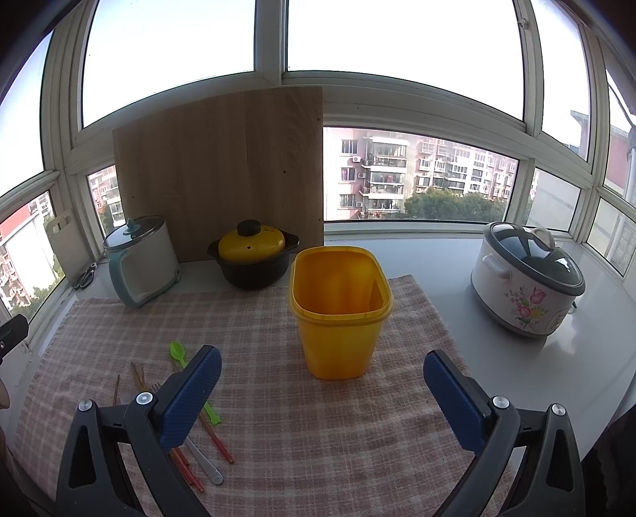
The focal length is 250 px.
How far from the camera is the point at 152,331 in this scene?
38.9 cm

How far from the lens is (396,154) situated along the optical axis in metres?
0.62

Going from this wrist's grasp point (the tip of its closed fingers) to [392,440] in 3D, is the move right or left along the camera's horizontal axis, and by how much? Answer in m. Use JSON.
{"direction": "right", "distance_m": 0.089}

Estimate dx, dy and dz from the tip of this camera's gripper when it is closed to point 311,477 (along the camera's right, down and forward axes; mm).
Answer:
(-12, 196, 84)

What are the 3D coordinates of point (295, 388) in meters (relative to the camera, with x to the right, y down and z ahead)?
(-0.035, 0.157, 0.318)

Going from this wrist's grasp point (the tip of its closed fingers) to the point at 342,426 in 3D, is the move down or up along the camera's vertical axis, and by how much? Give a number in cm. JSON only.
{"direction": "down", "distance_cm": 15.5}

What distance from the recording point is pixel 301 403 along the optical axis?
0.979 ft

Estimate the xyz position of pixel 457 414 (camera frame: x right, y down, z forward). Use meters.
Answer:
(0.051, 0.051, 0.070)

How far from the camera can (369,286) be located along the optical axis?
0.35 meters

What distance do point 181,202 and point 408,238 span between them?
0.64m

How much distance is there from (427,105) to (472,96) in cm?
25.1

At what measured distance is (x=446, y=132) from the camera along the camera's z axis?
531 mm

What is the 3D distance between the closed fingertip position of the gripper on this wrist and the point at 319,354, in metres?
0.17

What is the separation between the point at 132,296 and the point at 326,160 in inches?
22.92

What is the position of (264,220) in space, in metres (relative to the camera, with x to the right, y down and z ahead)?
(-0.135, -0.136, 0.570)

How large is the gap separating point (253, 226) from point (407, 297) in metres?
0.34

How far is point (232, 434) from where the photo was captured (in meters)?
0.25

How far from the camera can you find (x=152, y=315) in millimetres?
420

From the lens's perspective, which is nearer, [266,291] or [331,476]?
[331,476]

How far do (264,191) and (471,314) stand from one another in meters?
0.53

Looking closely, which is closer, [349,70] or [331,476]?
[331,476]

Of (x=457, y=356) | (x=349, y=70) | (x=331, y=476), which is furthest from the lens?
(x=349, y=70)

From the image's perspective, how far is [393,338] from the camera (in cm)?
39.1

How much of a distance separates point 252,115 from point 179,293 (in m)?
0.43

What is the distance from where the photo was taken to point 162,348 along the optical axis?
0.36m

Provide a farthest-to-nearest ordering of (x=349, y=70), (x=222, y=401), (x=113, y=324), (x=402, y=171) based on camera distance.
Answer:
(x=402, y=171), (x=349, y=70), (x=113, y=324), (x=222, y=401)
